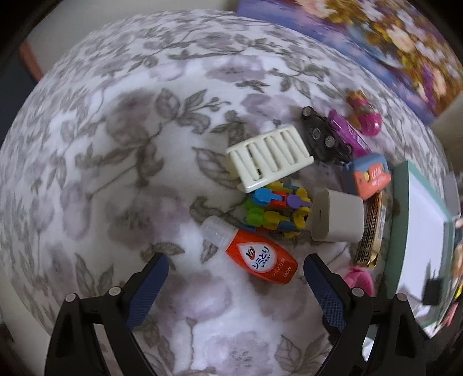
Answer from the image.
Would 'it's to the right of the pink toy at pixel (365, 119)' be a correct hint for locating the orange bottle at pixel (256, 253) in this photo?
No
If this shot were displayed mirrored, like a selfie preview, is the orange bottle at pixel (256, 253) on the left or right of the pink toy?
Right
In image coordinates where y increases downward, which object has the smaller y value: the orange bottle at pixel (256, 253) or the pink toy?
The pink toy
